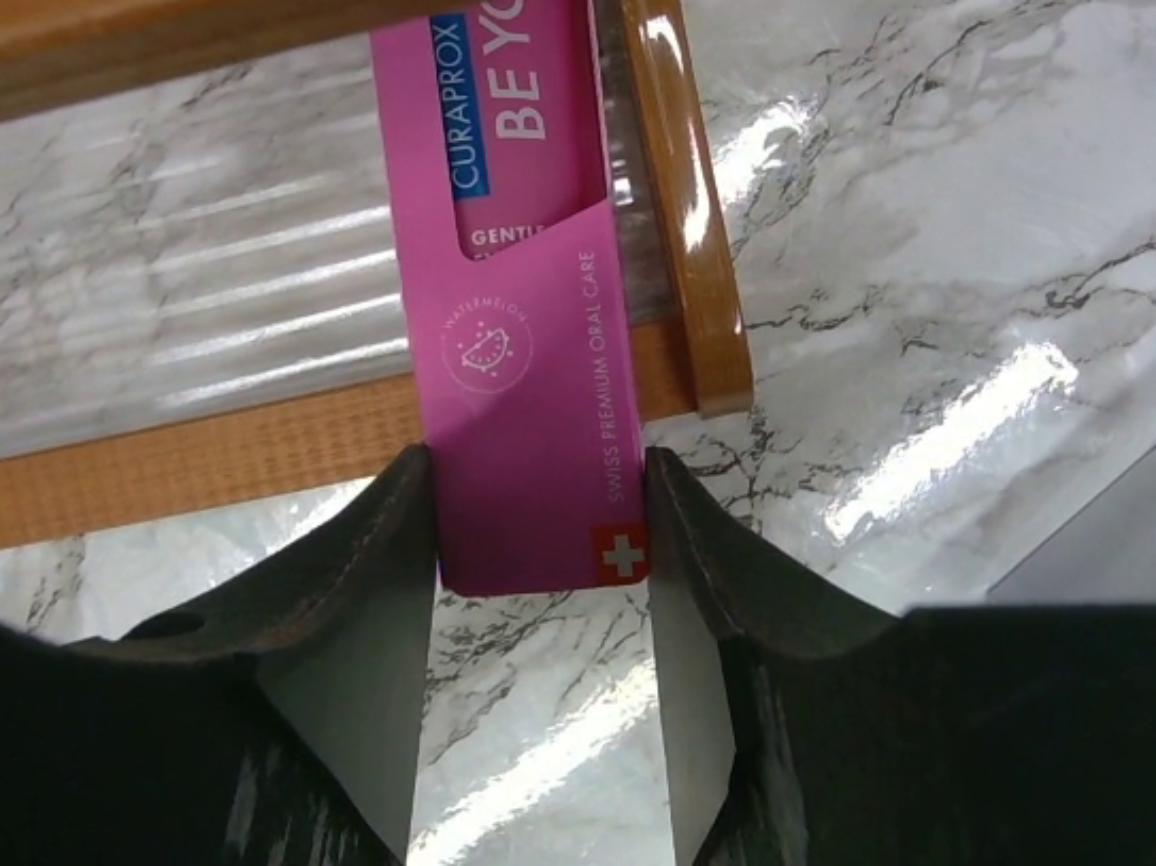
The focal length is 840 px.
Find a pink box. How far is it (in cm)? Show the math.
Position in the image: (490, 88)
Opposite edges: (405, 308), (621, 282)
Size in pixels = √((621 - 405)² + (308 - 282)²) = 218 px
Real size ≈ 3.6 cm
Depth = focal length × real size / size in pixels = 840 × 3.6 / 218 = 13.9 cm
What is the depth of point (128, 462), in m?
0.180
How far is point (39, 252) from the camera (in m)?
0.203
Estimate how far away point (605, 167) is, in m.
0.140
